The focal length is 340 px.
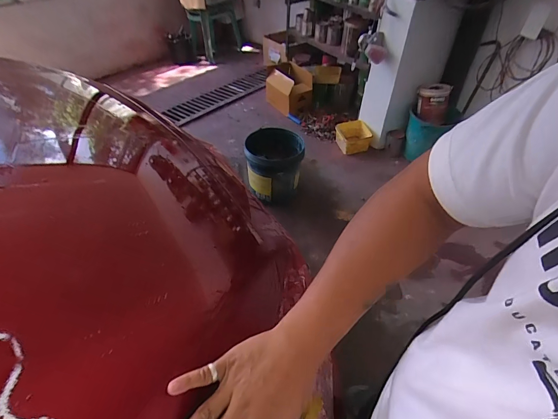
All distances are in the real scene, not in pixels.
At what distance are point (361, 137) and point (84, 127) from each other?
62.82 inches

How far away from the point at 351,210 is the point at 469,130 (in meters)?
1.60

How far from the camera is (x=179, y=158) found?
42.09 inches

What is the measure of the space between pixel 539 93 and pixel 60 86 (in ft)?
5.65

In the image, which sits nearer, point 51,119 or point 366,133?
point 51,119

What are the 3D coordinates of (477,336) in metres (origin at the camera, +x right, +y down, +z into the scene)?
(0.147, 0.094, 0.255)

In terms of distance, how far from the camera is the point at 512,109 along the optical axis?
276 mm

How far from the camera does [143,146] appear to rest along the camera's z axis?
1180 mm

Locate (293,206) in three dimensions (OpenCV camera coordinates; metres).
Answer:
(0.080, -0.018, 1.856)

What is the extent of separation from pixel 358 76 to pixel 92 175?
6.812 feet

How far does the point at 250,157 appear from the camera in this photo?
5.755 ft

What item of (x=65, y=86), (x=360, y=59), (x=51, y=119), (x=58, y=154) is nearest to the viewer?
(x=65, y=86)

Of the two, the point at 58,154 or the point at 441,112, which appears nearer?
the point at 58,154

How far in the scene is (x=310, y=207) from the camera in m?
1.89

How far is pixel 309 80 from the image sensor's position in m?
2.72

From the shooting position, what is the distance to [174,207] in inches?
43.72

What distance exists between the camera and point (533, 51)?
5.945ft

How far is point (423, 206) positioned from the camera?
340mm

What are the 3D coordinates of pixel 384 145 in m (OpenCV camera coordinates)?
(0.691, -0.417, 2.243)

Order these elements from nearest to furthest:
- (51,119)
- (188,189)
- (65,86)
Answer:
(188,189)
(65,86)
(51,119)

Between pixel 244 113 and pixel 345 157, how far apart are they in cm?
103.8

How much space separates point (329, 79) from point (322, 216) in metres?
1.42

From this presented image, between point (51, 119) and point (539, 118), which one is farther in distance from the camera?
point (51, 119)
